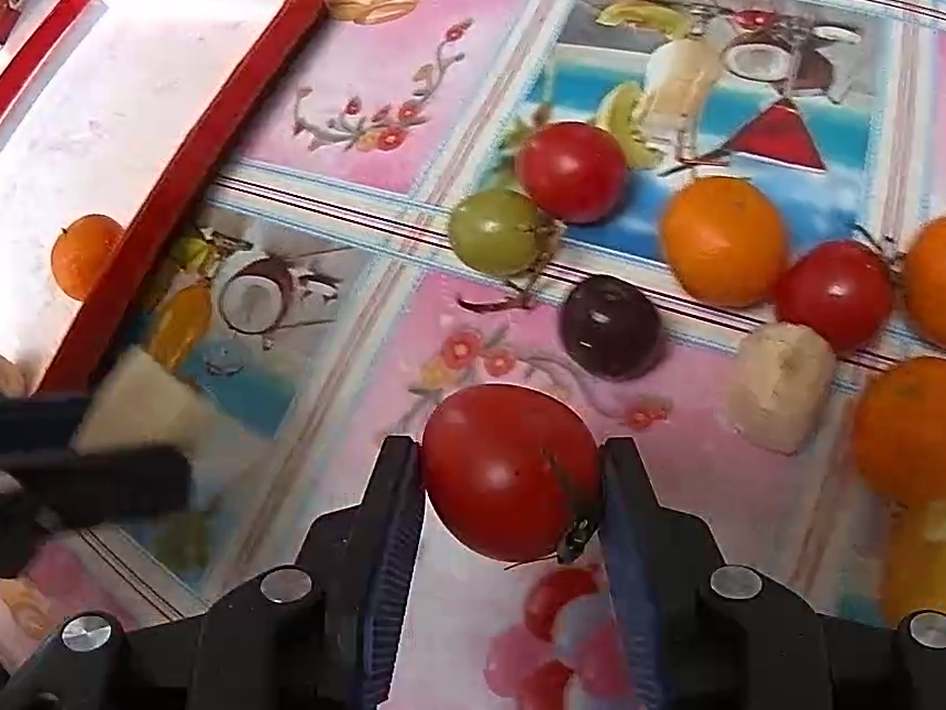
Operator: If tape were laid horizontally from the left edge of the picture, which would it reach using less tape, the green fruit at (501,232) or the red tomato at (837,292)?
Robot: the green fruit
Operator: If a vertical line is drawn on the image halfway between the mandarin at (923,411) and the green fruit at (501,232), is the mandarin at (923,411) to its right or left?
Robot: right
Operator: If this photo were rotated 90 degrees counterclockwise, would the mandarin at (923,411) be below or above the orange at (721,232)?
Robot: above
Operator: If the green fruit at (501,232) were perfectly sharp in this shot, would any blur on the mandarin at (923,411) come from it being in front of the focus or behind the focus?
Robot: in front of the focus
